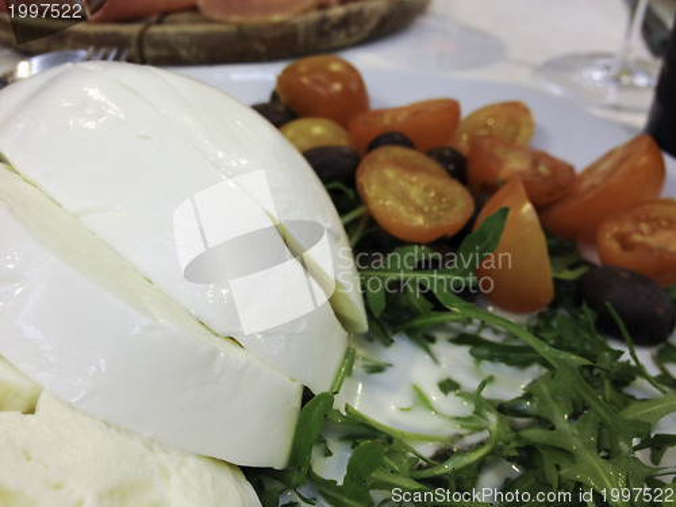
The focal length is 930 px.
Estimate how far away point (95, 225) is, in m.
0.217
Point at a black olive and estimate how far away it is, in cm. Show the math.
Location: (334, 162)
Edge pixels: (303, 154), (356, 169)
Size in the image = sqrt((356 - 303)**2 + (169 - 154)**2) = 55 px
Real size ~ 1.7 cm
Depth = focal length * real size / size in the image = 930 * 1.7 / 55 = 28.7 cm
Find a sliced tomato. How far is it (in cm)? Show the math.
Location: (517, 256)
Edge pixels: (510, 180), (521, 312)
Size in the image = sqrt((521 - 510)**2 + (312 - 180)**2) = 132 px
Real size ~ 3.9 cm
Depth = focal length * real size / size in the image = 930 * 3.9 / 132 = 27.5 cm
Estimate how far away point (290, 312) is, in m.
0.221
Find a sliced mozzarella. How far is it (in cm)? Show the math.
Location: (281, 172)
Edge pixels: (165, 72), (365, 329)
Size in the image = sqrt((365 - 165)**2 + (329 - 72)**2) = 326 px
Real size ~ 8.4 cm
Depth = focal length * real size / size in the image = 930 * 8.4 / 326 = 24.0 cm
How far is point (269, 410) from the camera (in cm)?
21.5
